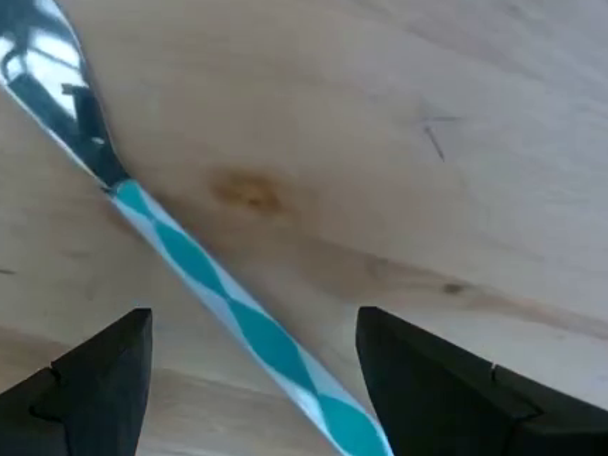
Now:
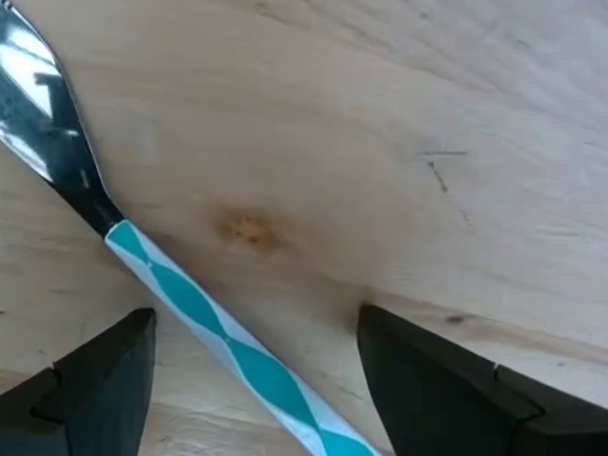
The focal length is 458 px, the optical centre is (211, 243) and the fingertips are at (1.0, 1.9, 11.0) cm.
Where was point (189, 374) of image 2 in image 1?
[191, 339]
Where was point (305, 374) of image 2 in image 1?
[304, 339]
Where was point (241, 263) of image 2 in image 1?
[242, 224]
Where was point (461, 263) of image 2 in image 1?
[460, 230]
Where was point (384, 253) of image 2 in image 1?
[382, 220]
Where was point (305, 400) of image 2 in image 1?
[304, 365]
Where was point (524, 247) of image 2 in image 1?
[522, 216]
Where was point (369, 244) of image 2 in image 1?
[367, 210]
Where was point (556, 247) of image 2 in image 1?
[554, 216]
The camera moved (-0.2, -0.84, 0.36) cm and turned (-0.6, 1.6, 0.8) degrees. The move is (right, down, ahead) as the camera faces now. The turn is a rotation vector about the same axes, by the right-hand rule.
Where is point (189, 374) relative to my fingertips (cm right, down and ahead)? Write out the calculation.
Same point in image 1: (191, 339)
Lens distortion: small
Corrected for the turn = (191, 339) rotated by (0.6, -1.6, -0.8) degrees = (180, 335)
Disparity in y = 335 − 374 = -39 px
Pixels from centre = 335 − 243 = 92 px
Depth = (focal length × move down − pixels from centre × move ahead) ÷ disparity = (458 × (-0.84) − 92 × 0.36) ÷ (-39) = (-384.72 − 33.12) ÷ (-39) = -417.84 ÷ (-39) = 10.7 cm
Right of the camera = (x − centre x) × depth ÷ focal length = (189 − 211) × 10.7 ÷ 458 = -0.5 cm
Down from the camera = (y − centre y) × depth ÷ focal length = (374 − 243) × 10.7 ÷ 458 = 3.1 cm
Offset = (right, down, depth) − fingertips = (-0.5, 3.1, 10.7) − (1.0, 1.9, 11.0) = (-1.5, 1.2, -0.3) cm
Would the fingertips close on that exact spot? maybe
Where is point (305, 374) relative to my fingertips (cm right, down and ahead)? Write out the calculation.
Same point in image 1: (304, 339)
Lens distortion: small
Corrected for the turn = (304, 339) rotated by (0.6, -1.6, -0.8) degrees = (292, 332)
Disparity in y = 332 − 374 = -42 px
Pixels from centre = 332 − 243 = 89 px
Depth = (focal length × move down − pixels from centre × move ahead) ÷ disparity = (458 × (-0.84) − 89 × 0.36) ÷ (-42) = (-384.72 − 32.04) ÷ (-42) = -416.76 ÷ (-42) = 9.9 cm
Right of the camera = (x − centre x) × depth ÷ focal length = (305 − 211) × 9.9 ÷ 458 = 2.0 cm
Down from the camera = (y − centre y) × depth ÷ focal length = (374 − 243) × 9.9 ÷ 458 = 2.8 cm
Offset = (right, down, depth) − fingertips = (2.0, 2.8, 9.9) − (1.0, 1.9, 11.0) = (1.0, 0.9, -1.1) cm
Would the fingertips close on that exact spot? yes
